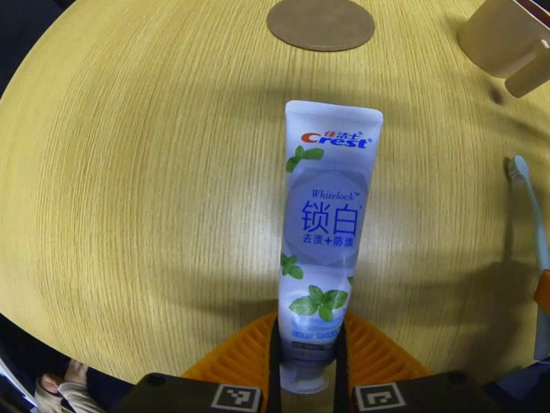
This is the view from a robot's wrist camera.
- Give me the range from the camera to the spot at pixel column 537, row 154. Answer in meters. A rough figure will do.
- ~0.17 meters.
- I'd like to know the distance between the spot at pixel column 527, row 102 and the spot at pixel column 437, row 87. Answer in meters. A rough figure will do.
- ~0.14 meters.
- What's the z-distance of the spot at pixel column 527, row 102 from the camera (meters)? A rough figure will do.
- ~0.18 meters.
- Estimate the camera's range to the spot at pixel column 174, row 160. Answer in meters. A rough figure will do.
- ~0.18 meters.
